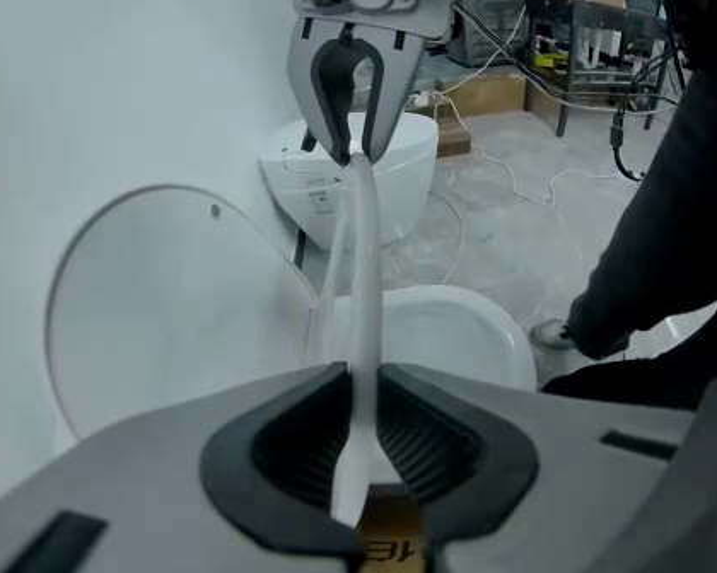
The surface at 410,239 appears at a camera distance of one hundred seven centimetres.
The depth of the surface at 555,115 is one hundred thirty-four centimetres.
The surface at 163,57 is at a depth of thirty-eight centimetres.
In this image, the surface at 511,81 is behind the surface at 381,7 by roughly one hundred eighteen centimetres.
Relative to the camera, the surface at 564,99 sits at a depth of one hundred six centimetres.
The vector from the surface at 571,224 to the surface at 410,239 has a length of seventy-four centimetres.
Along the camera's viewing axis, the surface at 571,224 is ninety-three centimetres out.
